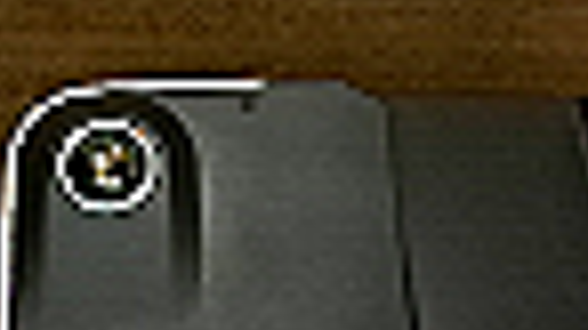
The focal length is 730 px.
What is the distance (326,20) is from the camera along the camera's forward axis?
79.3cm

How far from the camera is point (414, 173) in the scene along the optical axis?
0.532 metres

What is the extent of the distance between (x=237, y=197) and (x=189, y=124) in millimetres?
55

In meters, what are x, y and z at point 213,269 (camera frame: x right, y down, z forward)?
(-0.046, 0.062, 0.452)

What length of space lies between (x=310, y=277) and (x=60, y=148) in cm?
16.3

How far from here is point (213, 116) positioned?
1.570ft

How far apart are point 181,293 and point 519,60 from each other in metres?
0.515

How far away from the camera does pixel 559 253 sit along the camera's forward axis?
520 mm

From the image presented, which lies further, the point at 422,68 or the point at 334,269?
the point at 422,68

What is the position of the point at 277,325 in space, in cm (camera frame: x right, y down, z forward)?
(-0.8, 9.6, 44.6)

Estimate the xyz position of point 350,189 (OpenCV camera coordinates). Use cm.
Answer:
(3.7, 1.6, 47.6)

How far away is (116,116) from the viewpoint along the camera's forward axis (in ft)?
1.512

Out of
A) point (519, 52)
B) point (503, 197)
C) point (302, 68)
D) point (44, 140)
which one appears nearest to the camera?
point (44, 140)

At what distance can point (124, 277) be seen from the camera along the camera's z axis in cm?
44.6

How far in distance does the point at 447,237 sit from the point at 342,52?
302 millimetres

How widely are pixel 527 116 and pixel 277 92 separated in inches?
8.48

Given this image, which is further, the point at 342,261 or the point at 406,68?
the point at 406,68

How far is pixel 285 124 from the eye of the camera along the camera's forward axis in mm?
485

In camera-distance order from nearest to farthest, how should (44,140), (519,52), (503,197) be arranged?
(44,140)
(503,197)
(519,52)

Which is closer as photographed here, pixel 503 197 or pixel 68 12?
pixel 503 197

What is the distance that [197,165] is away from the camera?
46.8 cm

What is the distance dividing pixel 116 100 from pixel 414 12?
0.417 m

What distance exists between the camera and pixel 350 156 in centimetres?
48.4
